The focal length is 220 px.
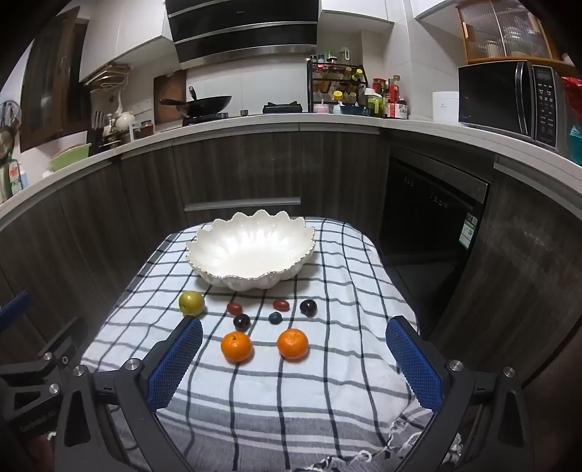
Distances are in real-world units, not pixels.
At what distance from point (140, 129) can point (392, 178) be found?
161.2cm

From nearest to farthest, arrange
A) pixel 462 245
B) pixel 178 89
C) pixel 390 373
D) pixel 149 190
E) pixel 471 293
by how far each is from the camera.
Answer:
pixel 390 373 < pixel 471 293 < pixel 462 245 < pixel 149 190 < pixel 178 89

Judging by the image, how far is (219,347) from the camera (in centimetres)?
31.1

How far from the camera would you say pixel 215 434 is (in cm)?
19.3

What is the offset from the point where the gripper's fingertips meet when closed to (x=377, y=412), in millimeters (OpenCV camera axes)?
(98, 155, 72)

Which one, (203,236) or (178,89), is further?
(178,89)

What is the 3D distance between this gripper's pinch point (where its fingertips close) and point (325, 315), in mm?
251

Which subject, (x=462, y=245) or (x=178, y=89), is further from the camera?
(x=178, y=89)

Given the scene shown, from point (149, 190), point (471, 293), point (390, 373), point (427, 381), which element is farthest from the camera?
point (149, 190)

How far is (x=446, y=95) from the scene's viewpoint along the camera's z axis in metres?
0.608

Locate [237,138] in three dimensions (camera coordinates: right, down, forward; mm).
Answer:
(-243, -480, 855)

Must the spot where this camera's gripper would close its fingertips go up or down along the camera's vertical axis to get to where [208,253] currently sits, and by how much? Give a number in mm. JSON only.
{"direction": "up", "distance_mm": 30}

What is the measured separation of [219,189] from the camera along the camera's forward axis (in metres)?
0.980

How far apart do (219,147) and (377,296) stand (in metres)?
0.870

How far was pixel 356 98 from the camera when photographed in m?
1.016

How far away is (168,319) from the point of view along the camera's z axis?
0.354 m

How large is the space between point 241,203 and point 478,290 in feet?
3.199

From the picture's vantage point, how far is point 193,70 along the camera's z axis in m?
1.030

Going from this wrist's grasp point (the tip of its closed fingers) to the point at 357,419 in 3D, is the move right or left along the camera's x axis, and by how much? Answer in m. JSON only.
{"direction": "right", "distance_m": 0.073}

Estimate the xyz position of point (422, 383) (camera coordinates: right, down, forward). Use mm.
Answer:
(50, 52, 66)

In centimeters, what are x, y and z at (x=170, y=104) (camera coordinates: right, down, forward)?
(-59.0, -70.2, 78.3)

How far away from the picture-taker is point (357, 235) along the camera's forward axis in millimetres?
589

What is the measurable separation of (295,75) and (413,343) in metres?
1.552

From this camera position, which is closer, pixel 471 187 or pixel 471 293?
pixel 471 187

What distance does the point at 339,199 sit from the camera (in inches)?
40.09

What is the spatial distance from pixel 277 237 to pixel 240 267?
0.130 metres

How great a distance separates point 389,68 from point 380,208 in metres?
0.883
